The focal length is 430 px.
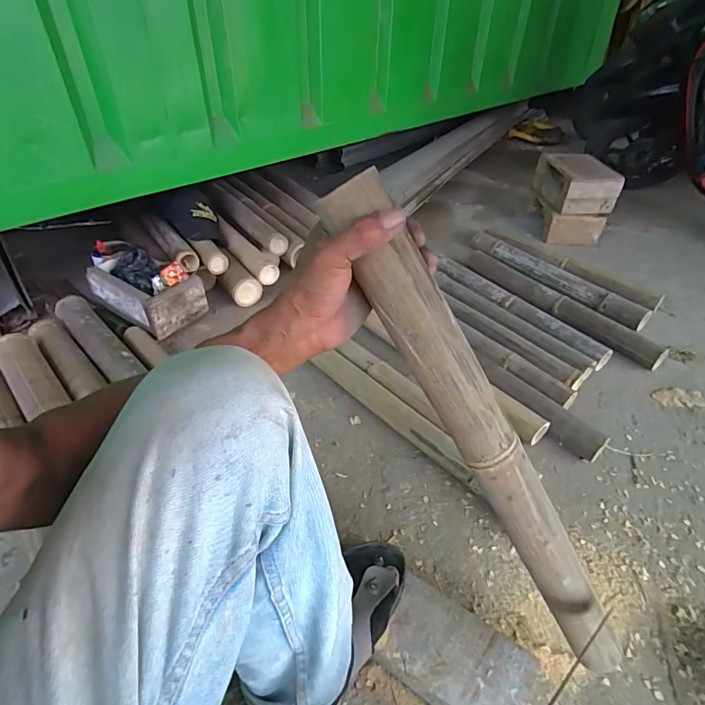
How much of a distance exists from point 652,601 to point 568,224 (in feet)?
4.445

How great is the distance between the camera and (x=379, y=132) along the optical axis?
1898mm

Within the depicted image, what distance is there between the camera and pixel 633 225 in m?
1.966

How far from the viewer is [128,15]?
3.838 feet

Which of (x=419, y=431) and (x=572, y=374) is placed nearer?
(x=419, y=431)

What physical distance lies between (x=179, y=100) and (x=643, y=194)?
2.116m

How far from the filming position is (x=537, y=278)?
1.424m

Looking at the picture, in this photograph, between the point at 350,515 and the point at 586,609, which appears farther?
the point at 350,515

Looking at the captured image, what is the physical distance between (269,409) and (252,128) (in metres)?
1.441

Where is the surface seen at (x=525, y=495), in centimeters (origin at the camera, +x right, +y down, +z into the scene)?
(17.5, 14.5, 44.1)

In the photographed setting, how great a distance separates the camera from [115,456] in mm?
259

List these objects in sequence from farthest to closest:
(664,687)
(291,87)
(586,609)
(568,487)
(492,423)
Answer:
(291,87)
(568,487)
(664,687)
(586,609)
(492,423)

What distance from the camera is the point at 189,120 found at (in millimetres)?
1301

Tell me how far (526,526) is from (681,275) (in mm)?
1611

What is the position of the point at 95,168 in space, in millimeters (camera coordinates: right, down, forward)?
(-684, -491, 1160)

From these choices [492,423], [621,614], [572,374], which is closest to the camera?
[492,423]

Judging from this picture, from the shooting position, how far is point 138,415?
255 millimetres

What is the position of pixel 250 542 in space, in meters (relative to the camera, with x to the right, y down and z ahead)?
(-0.061, 0.114, 0.261)

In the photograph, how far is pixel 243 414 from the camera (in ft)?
0.828

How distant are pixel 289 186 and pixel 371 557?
196.9cm

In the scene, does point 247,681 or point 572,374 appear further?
point 572,374

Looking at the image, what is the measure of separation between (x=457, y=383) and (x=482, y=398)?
0.103 feet

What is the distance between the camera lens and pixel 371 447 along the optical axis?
917mm
